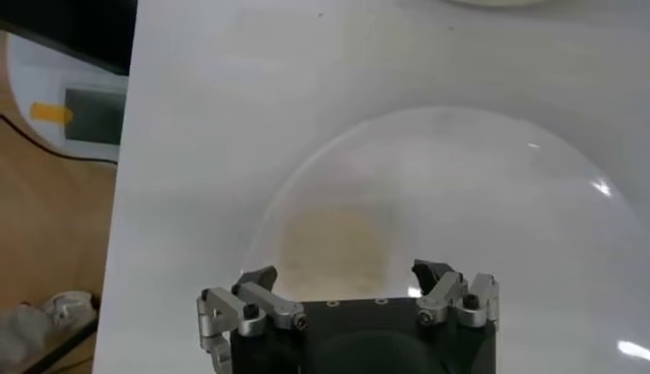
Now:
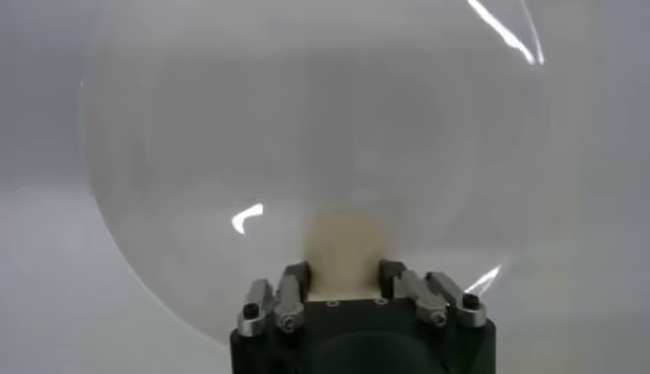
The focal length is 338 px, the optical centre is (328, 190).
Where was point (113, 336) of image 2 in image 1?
out of view
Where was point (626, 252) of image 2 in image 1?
out of view
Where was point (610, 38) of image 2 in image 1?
out of view
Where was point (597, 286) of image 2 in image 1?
out of view
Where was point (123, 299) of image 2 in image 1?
out of view
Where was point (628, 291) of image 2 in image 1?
out of view
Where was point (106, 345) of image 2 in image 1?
out of view
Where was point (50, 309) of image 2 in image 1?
out of view
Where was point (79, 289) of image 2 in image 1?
out of view
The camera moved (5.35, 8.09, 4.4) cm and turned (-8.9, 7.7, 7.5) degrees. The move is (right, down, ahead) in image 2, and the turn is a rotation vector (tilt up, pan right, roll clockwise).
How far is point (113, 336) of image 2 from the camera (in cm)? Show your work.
Same point in image 1: out of view, so can't triangulate
Depth by eye ≈ 24.5 cm
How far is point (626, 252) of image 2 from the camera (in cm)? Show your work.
Same point in image 1: out of view, so can't triangulate
Depth by eye ≈ 29.9 cm
